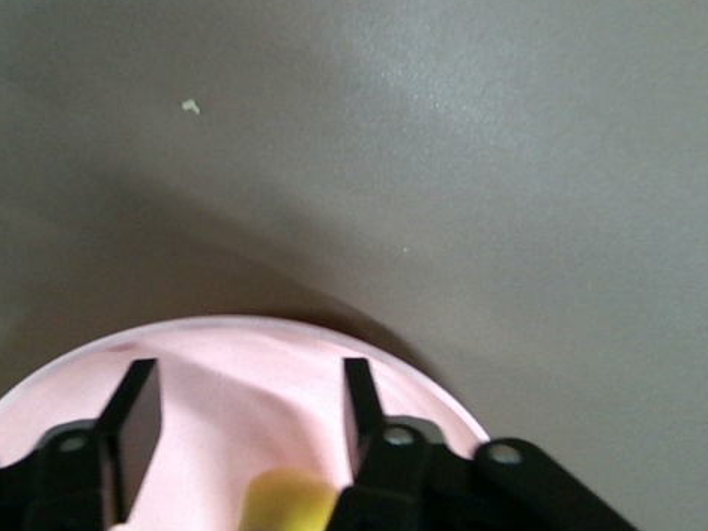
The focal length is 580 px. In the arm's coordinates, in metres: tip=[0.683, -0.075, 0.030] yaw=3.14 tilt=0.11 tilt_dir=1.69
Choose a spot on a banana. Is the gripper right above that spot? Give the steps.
Banana: at (286, 507)
Spot straight below the gripper: (253, 366)
Gap right in the picture ≈ 0.009 m
Gap up in the picture ≈ -0.024 m
Picture right, in the arm's axes = (cos(yaw), sin(yaw)) = (cos(3.14), sin(3.14)) = (-1.000, 0.002)
Picture up, in the arm's axes = (-sin(yaw), cos(yaw)) = (-0.002, -1.000)
Move = gap right × picture right + gap up × picture up = 0.009 × (-1.000, 0.002) + (-0.024) × (-0.002, -1.000) = (-0.009, 0.024) m
Goal = tip + move = (0.683, -0.075) + (-0.009, 0.024) = (0.674, -0.051) m
Distance to move = √((-0.009)² + 0.024²) = 0.026 m
Lined up (within 0.02 m)? 0.026 ≥ 0.02, so no
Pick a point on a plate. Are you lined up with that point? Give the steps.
Plate: at (406, 387)
Spot straight below the gripper: (253, 366)
Gap right in the picture ≈ 0.047 m
Gap up in the picture ≈ -0.006 m
Picture right, in the arm's axes = (cos(yaw), sin(yaw)) = (cos(3.14), sin(3.14)) = (-1.000, 0.002)
Picture up, in the arm's axes = (-sin(yaw), cos(yaw)) = (-0.002, -1.000)
Move = gap right × picture right + gap up × picture up = 0.047 × (-1.000, 0.002) + (-0.006) × (-0.002, -1.000) = (-0.047, 0.006) m
Goal = tip + move = (0.683, -0.075) + (-0.047, 0.006) = (0.636, -0.069) m
Distance to move = √((-0.047)² + 0.006²) = 0.047 m
Lined up (within 0.02 m)? 0.047 ≥ 0.02, so no
